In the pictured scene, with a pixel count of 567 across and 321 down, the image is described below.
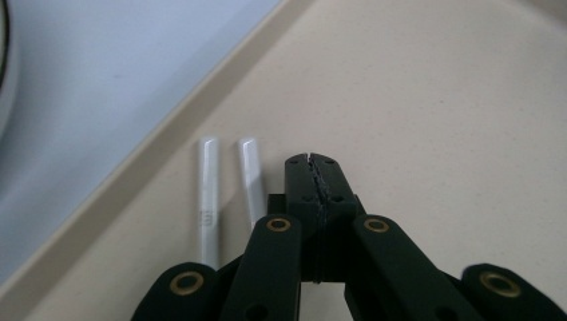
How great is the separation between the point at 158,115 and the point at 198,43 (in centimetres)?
4.2

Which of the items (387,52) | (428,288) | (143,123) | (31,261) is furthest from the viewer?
(387,52)

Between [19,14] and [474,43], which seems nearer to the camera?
[19,14]

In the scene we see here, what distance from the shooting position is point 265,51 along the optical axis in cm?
13.5

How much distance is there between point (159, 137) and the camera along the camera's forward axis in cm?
10.9

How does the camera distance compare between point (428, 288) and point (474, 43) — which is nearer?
point (428, 288)

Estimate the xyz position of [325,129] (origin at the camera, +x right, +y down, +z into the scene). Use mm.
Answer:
(19, -14, 129)

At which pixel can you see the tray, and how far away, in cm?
[433, 134], 13.5 cm

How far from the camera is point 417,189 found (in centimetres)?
12.5

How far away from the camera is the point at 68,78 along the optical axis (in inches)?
5.00

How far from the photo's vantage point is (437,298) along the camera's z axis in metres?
0.045

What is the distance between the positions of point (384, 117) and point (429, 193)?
39 millimetres

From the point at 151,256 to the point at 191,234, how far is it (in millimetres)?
16

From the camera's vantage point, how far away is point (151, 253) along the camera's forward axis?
0.105 meters

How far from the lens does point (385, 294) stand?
0.048 m

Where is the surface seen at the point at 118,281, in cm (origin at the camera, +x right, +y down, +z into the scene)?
(-5.8, 4.3, 10.1)

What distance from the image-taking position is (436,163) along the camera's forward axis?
0.130 metres

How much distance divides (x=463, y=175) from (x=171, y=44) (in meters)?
0.148
